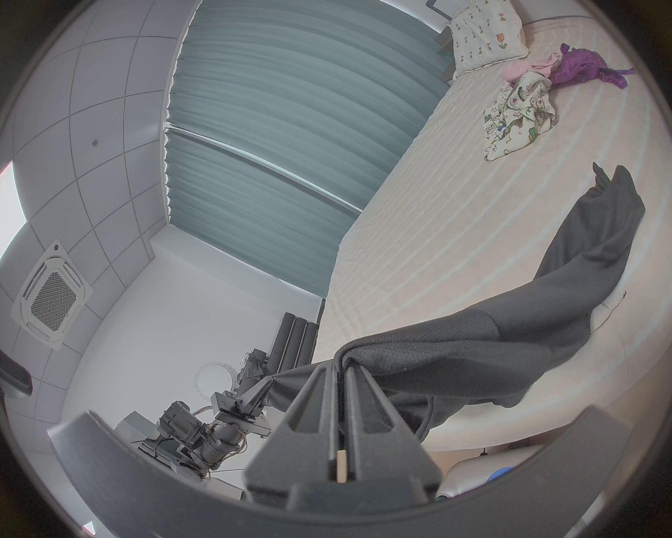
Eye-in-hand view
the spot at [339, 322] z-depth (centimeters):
86
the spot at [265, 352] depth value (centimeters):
204
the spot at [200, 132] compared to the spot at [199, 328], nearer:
spot at [200, 132]
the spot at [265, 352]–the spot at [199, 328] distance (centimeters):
96
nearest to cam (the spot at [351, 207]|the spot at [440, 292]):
spot at [440, 292]
